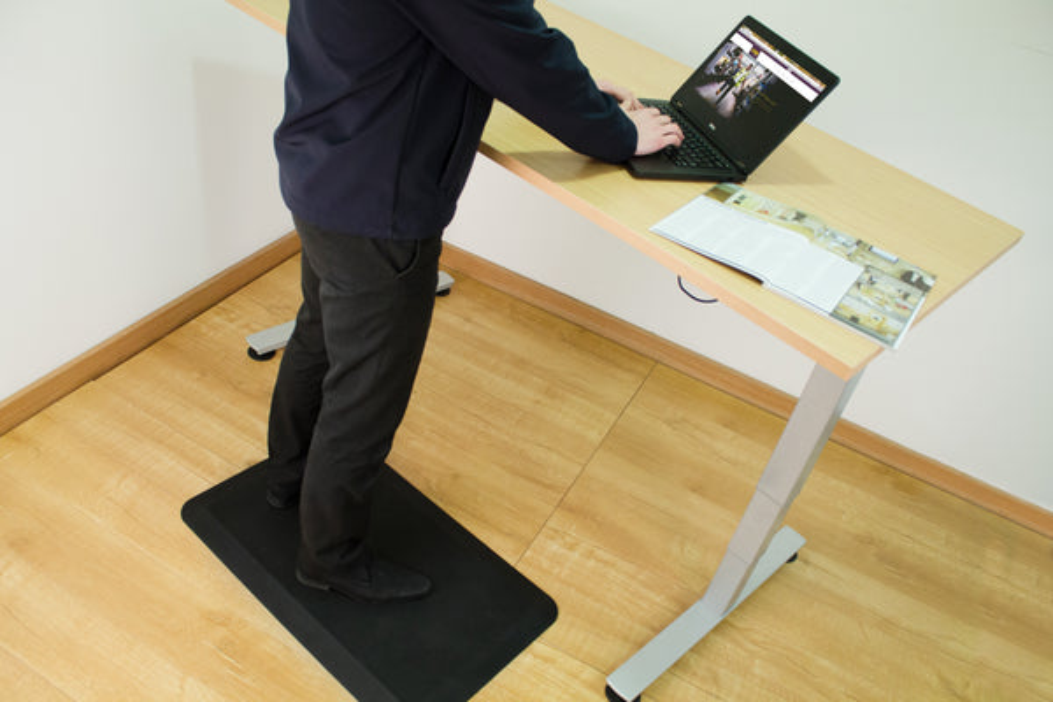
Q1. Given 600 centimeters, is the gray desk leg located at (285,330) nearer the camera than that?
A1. yes

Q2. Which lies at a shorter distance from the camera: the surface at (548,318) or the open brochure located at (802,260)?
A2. the open brochure located at (802,260)

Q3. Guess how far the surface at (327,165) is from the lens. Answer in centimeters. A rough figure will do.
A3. about 199 centimeters

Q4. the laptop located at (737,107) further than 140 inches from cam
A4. no

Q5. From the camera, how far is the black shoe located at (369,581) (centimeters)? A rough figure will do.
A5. about 252 centimeters

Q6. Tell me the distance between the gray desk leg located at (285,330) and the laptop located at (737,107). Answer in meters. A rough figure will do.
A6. about 1.34 meters

